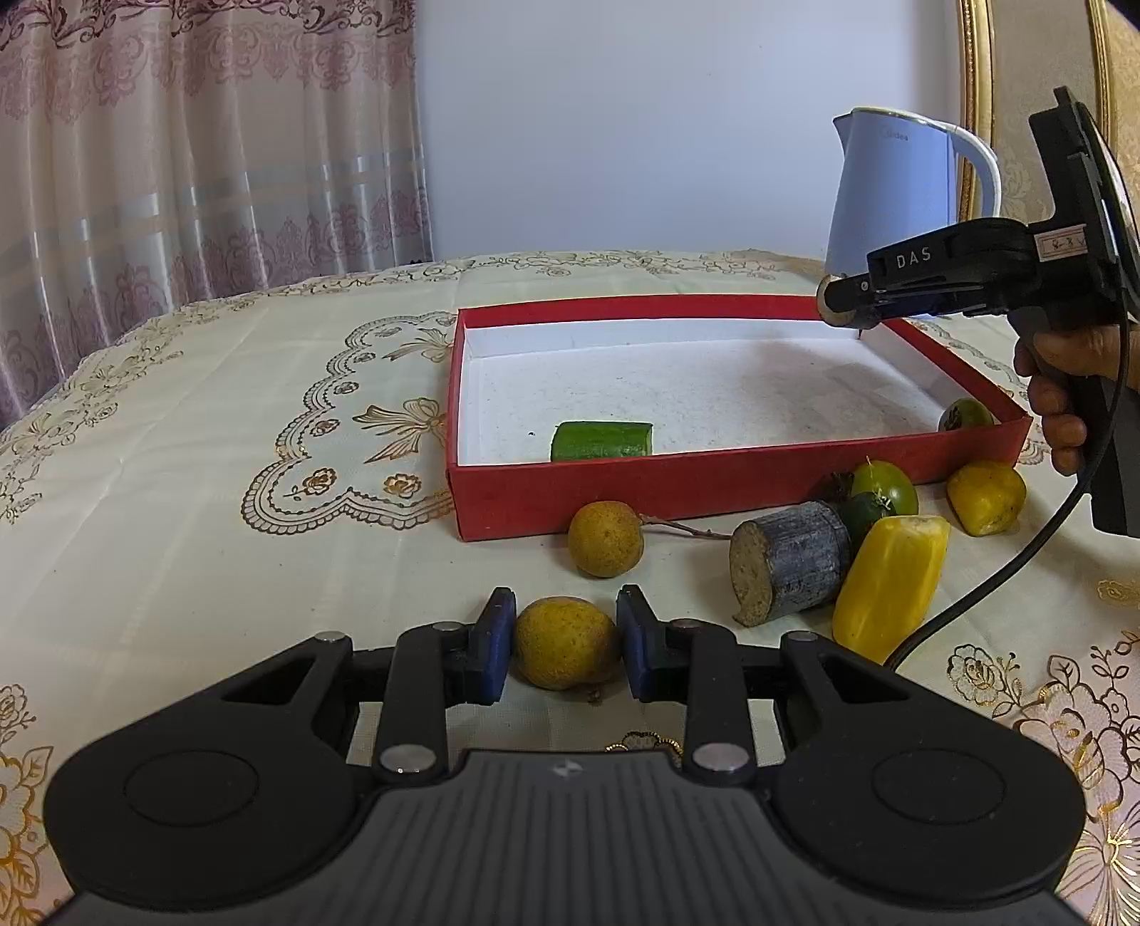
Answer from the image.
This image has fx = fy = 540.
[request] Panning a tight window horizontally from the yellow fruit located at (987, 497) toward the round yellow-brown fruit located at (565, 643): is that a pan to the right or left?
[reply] Left.
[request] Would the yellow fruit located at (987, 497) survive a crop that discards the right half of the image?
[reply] No.
